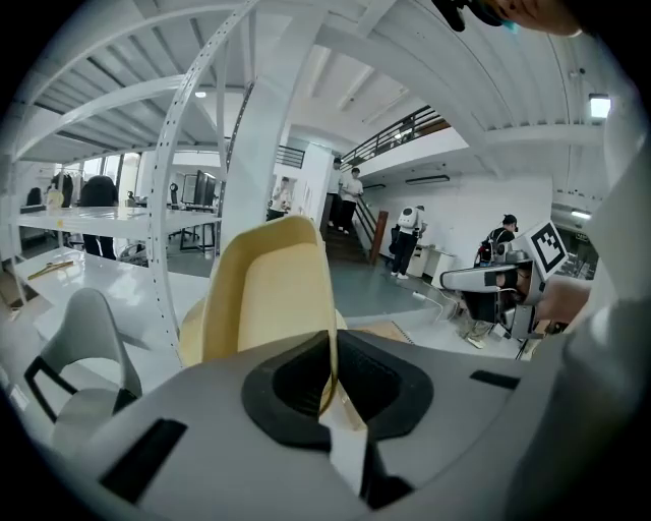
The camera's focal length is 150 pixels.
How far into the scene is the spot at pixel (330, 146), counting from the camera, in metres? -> 5.238 m or so.
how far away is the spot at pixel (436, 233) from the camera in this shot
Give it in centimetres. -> Somewhere near 308.6 cm.
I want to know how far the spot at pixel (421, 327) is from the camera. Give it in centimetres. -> 176.3 cm.
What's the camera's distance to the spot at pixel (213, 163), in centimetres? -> Maybe 408.2 cm.
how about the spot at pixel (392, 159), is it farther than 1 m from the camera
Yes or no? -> yes
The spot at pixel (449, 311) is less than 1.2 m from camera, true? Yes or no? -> no
